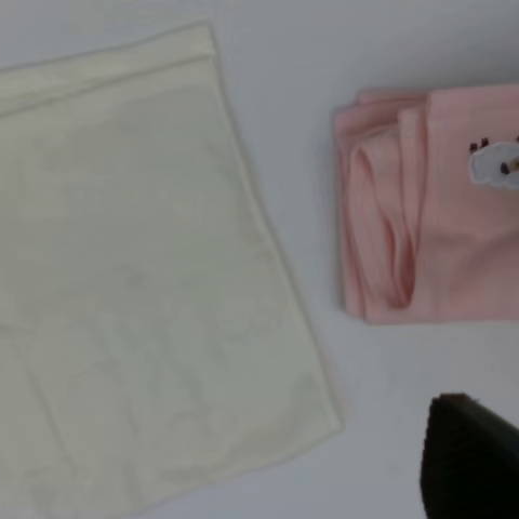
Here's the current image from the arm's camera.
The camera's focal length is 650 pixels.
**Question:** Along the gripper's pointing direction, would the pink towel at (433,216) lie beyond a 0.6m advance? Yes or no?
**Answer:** No

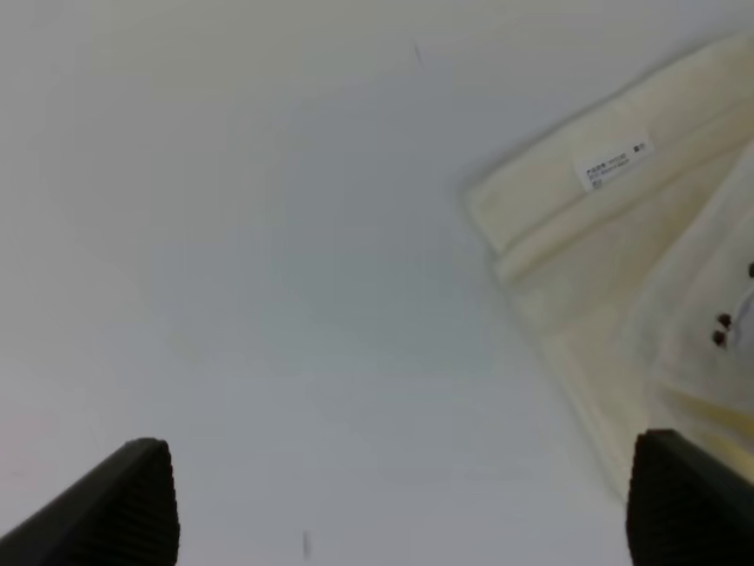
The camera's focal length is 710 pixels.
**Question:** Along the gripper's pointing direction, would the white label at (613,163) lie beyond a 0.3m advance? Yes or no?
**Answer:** No

